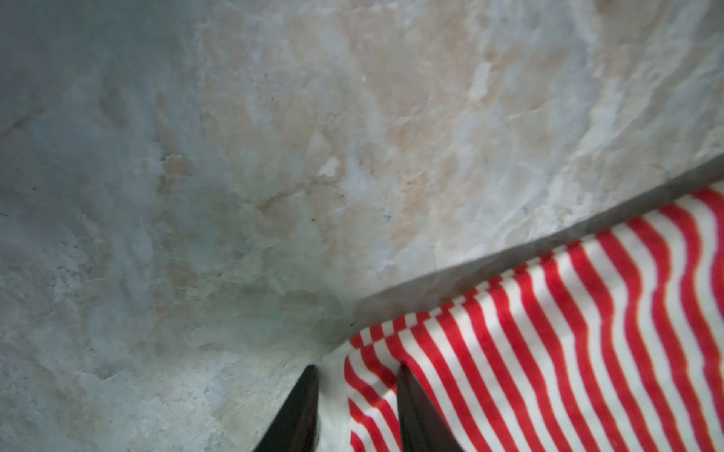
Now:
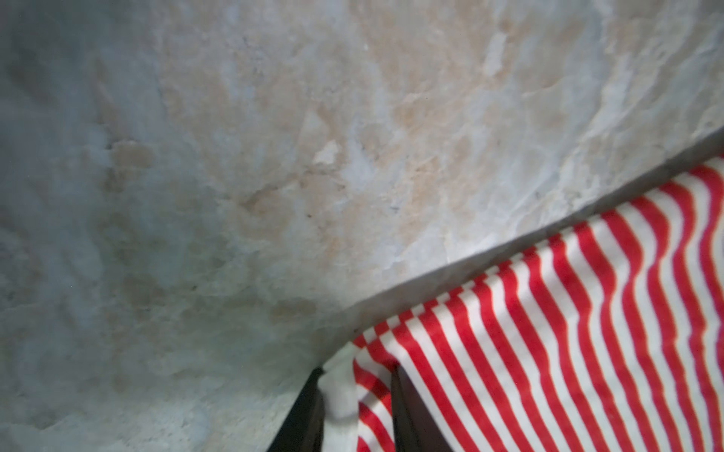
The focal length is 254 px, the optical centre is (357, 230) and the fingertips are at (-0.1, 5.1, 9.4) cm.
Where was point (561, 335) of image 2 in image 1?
[557, 354]
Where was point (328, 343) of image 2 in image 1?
[327, 334]
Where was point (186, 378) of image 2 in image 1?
[210, 351]
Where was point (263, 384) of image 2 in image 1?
[270, 363]
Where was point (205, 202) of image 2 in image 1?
[231, 205]
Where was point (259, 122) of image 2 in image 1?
[274, 141]
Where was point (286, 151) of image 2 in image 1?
[296, 165]
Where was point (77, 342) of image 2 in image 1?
[131, 312]
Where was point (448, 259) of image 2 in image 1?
[438, 266]
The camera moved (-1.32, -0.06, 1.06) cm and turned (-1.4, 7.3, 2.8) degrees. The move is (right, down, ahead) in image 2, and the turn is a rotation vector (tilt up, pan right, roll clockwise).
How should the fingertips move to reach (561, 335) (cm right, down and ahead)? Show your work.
Same point in image 1: (557, 354)
Lens distortion: small
Without the rotation = (557, 354) rotated by (1.4, -7.3, -2.8) degrees = (512, 328)
Disparity in x = 512 − 561 = -49 px
Pixels from centre = 512 − 357 = 155 px
Depth = (focal length × move right − pixels from centre × move ahead) / disparity = (254 × (-1.32) − 155 × 1.06) / (-49) = (-335.28 − 164.3) / (-49) = -499.58 / (-49) = 10.2 cm
Right of the camera ≈ 8.2 cm
Down from the camera ≈ 3.9 cm
From the fingertips = (right, down, depth) − fingertips = (8.2, 3.9, 10.2) − (-0.1, 5.1, 9.4) = (8.3, -1.2, 0.8) cm
Between the fingers? no
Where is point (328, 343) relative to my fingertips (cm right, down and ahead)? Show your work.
Same point in image 1: (327, 334)
Lens distortion: small
Without the rotation = (327, 334) rotated by (1.4, -7.3, -2.8) degrees = (299, 331)
Disparity in x = 299 − 328 = -29 px
Pixels from centre = 299 − 357 = -58 px
Depth = (focal length × move right − pixels from centre × move ahead) / disparity = (254 × (-1.32) − (-58) × 1.06) / (-29) = (-335.28 − (-61.48)) / (-29) = -273.8 / (-29) = 9.4 cm
Right of the camera ≈ -1.1 cm
Down from the camera ≈ 3.9 cm
From the fingertips = (right, down, depth) − fingertips = (-1.1, 3.9, 9.4) − (-0.1, 5.1, 9.4) = (-1.0, -1.2, 0.0) cm
Between the fingers? maybe
